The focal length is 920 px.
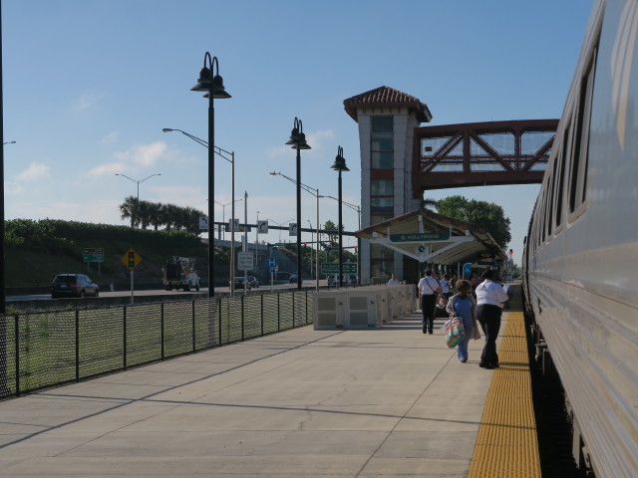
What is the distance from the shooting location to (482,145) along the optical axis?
6831cm

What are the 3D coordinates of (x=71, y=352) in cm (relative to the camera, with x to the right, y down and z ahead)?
(-411, 188, 1519)

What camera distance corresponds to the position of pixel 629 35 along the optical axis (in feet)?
11.8

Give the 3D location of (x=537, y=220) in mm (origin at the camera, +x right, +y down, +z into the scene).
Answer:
(3708, -313, 15523)

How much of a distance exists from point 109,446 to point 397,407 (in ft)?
11.9

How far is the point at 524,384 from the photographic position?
11930 millimetres

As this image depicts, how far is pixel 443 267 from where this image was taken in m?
63.5

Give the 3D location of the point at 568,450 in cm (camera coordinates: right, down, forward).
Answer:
(300, 254, 1099)

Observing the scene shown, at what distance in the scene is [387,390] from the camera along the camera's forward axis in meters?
12.6

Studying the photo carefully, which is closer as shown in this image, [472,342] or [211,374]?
[211,374]

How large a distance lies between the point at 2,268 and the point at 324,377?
5.37 meters

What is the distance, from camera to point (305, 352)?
1941 centimetres

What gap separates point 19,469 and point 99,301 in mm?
45261

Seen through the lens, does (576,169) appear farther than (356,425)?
No

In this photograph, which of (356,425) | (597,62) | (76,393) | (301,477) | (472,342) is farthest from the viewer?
(472,342)

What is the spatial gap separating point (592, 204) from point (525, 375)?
28.8 feet

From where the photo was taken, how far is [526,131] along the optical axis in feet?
222

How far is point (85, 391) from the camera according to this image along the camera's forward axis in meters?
13.5

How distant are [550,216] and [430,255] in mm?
27612

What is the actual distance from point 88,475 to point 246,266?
30828mm

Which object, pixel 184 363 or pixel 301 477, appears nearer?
pixel 301 477

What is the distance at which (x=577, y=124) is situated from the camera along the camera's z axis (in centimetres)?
618

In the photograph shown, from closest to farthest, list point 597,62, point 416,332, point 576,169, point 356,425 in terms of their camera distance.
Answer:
point 597,62
point 576,169
point 356,425
point 416,332
